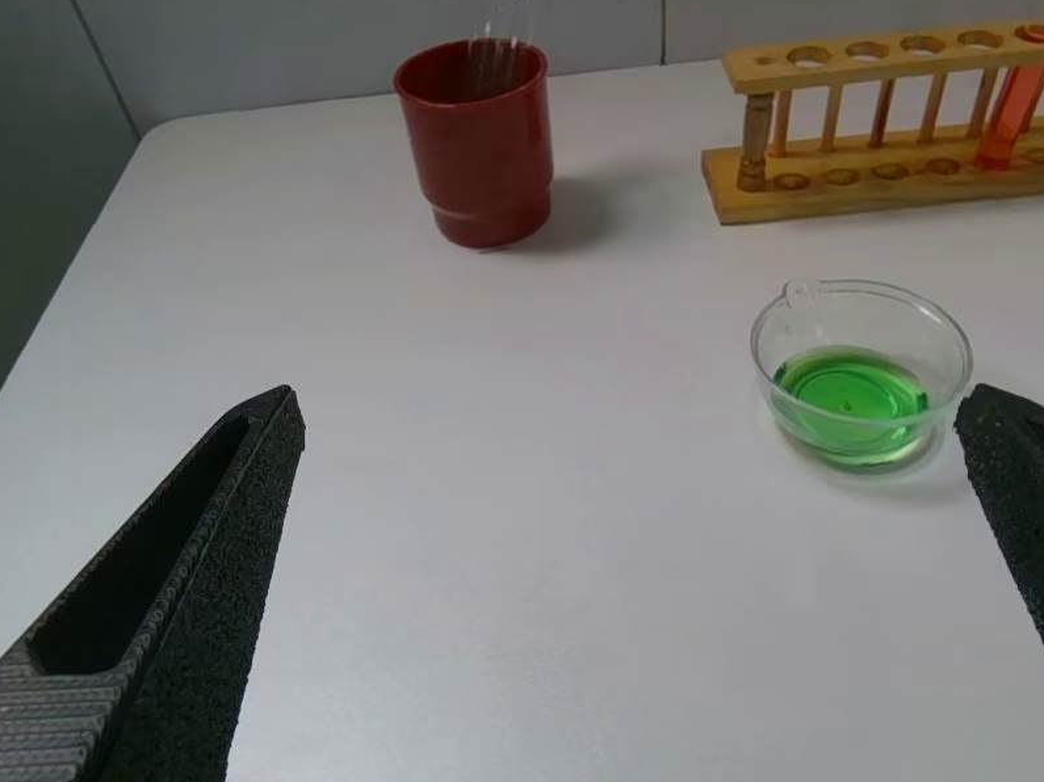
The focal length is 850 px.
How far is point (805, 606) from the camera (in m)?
0.314
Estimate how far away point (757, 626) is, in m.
0.310
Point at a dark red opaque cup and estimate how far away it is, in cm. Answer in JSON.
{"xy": [478, 138], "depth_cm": 43.4}
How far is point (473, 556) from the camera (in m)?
0.341
